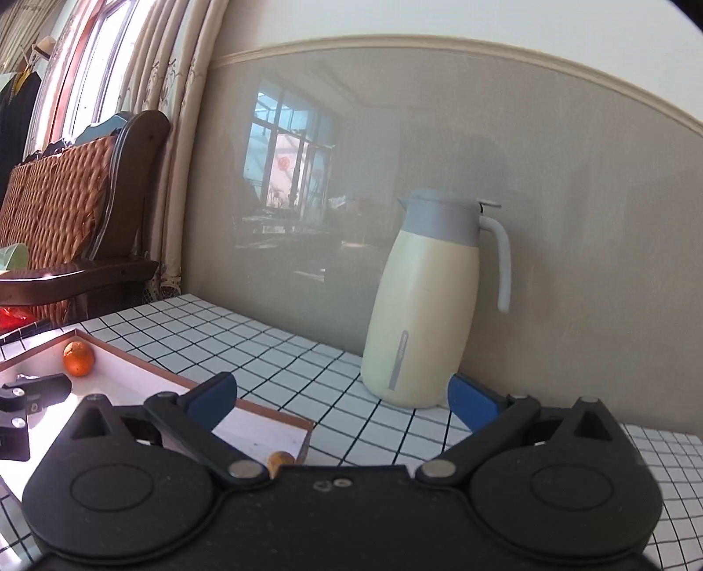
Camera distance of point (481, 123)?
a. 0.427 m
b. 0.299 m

a

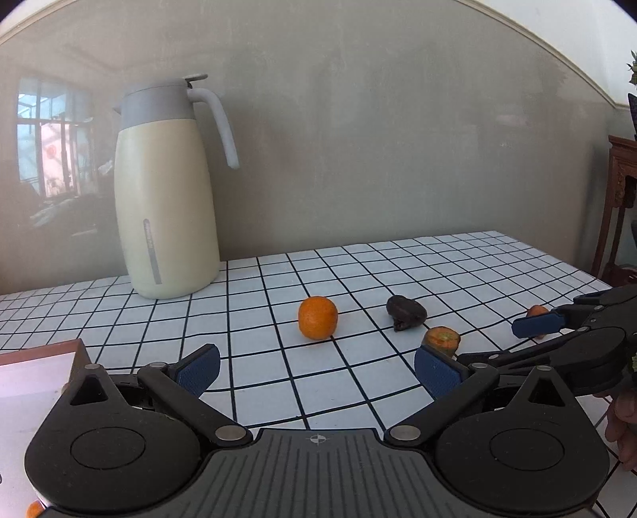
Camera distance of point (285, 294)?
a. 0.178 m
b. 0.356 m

b

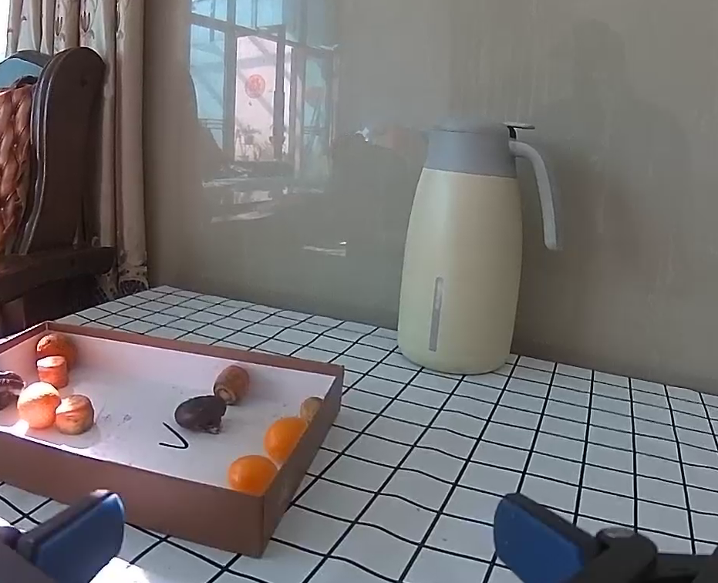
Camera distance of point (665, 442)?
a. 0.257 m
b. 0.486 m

b

